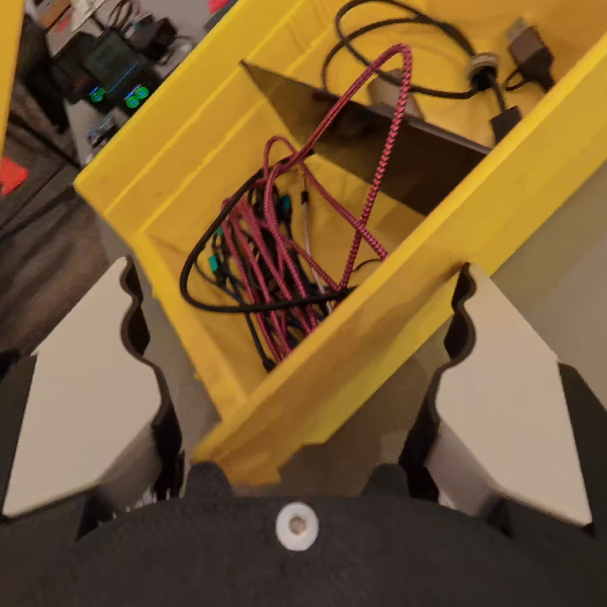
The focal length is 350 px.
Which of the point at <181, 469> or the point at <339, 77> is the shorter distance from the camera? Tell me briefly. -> The point at <181, 469>, I think.
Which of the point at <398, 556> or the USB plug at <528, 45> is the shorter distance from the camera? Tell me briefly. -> The point at <398, 556>, I think.
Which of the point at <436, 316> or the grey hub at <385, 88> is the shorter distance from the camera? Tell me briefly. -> The point at <436, 316>, I think.
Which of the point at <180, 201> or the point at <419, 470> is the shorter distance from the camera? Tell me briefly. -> The point at <419, 470>, I think.
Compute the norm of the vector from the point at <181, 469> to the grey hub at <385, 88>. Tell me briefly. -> Somewhere around 26.9 cm.
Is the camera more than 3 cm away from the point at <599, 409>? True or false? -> True.
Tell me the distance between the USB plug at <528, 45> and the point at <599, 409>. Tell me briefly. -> Straight line: 22.1 cm.
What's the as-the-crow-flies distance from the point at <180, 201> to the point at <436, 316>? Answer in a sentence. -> It comes to 19.6 cm.
